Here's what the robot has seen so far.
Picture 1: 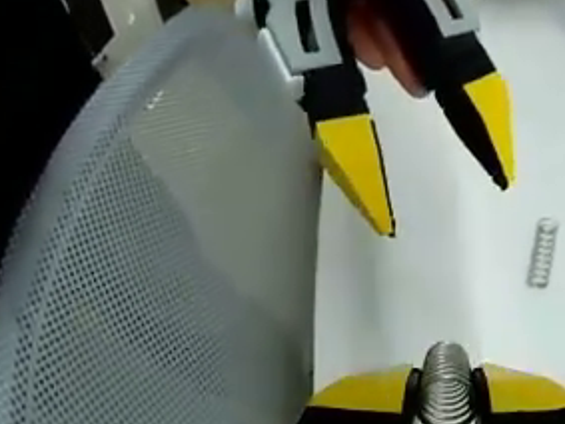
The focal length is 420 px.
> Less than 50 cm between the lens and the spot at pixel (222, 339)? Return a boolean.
true
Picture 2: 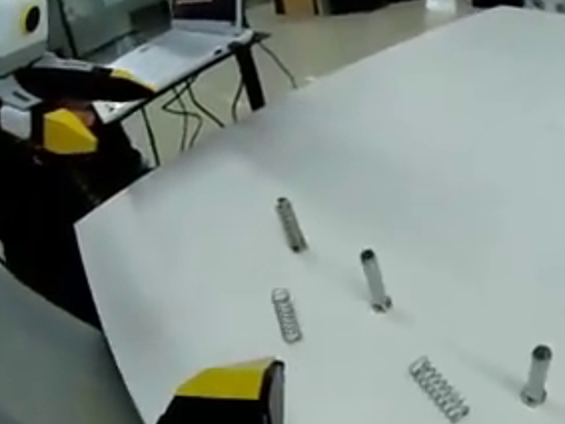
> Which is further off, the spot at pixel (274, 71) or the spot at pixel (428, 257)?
spot at pixel (274, 71)
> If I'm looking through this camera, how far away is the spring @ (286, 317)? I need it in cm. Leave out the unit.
35.5
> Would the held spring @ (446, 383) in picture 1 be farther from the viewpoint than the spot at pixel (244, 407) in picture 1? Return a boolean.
false
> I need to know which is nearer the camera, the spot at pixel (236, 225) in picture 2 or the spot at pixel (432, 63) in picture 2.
spot at pixel (236, 225) in picture 2
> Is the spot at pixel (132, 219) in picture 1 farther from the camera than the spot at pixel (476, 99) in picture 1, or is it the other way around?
spot at pixel (132, 219) in picture 1
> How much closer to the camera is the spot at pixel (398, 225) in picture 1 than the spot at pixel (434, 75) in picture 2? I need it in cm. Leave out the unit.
37.6
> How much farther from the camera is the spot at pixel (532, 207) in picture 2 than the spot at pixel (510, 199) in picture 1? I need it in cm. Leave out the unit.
7.1
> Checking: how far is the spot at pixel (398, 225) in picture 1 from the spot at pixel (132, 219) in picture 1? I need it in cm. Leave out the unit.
18.8
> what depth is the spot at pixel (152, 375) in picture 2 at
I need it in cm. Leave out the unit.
35.3
